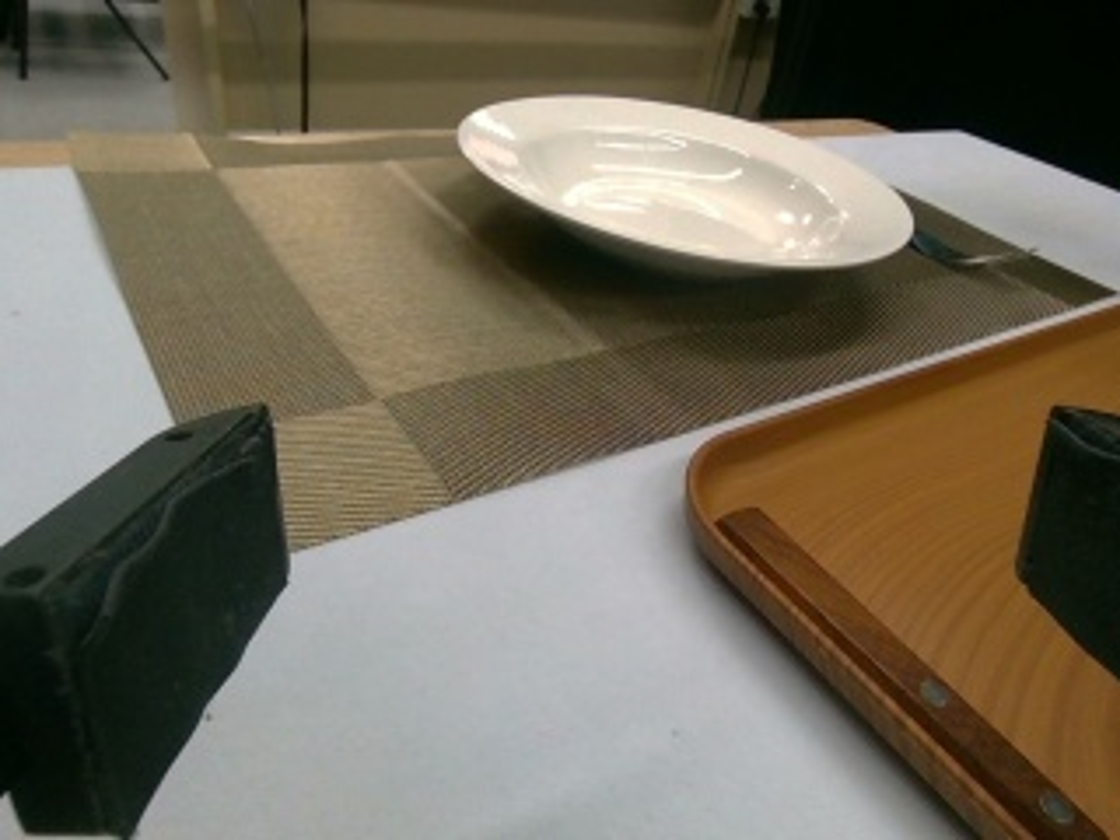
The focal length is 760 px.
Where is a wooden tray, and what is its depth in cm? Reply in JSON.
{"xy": [855, 498], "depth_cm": 22.5}
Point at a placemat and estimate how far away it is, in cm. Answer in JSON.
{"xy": [355, 292], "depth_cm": 28.7}
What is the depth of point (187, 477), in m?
0.07
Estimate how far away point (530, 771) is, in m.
0.15
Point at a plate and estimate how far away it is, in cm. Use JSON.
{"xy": [687, 187], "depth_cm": 41.2}
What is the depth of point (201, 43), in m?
1.34
